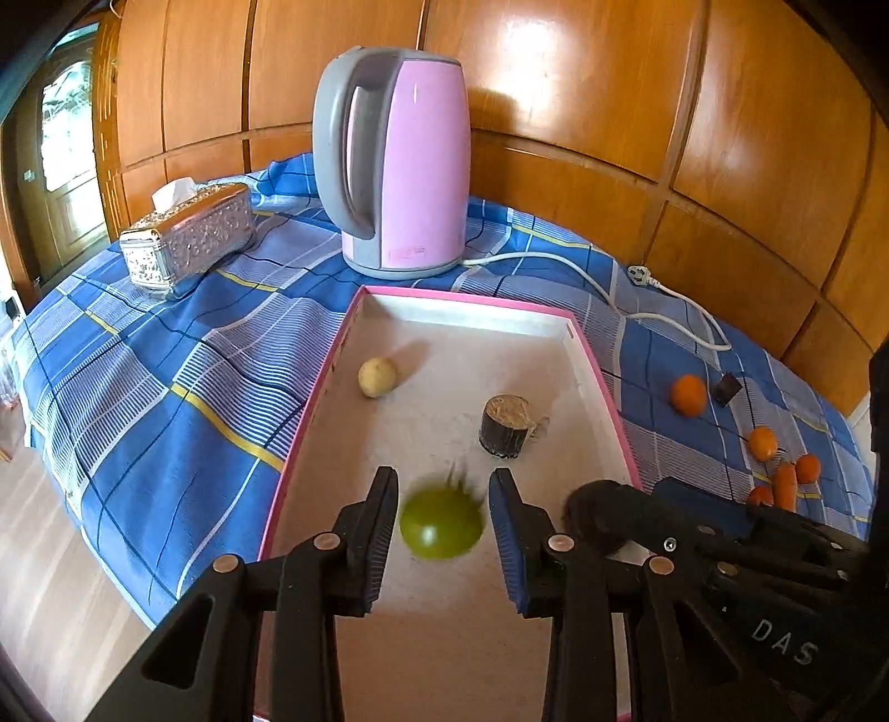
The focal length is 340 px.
If the screen darkens row by row starting at the top, which of the pink kettle or the green tomato at (442, 528) goes dark first?

the pink kettle

To move the silver tissue box at (186, 239) to the centre of the picture, should it be slid left or right?

right

A laser rangefinder at the camera fires one pulse that strikes both the pink kettle and the green tomato at (442, 528). Does the reflection off the pink kettle come back later?

yes

Pushed sideways the long way to the frame's border, which border does the blue checked cloth at (184, 400) hit, left or right?

right

Want the pink-rimmed tray at (599, 386) farther from the image centre? Push it from which side, left or right?

left

Measured horizontally, which side edge of the photo is a shorter distance from the silver tissue box at (186, 239): left or right?

left

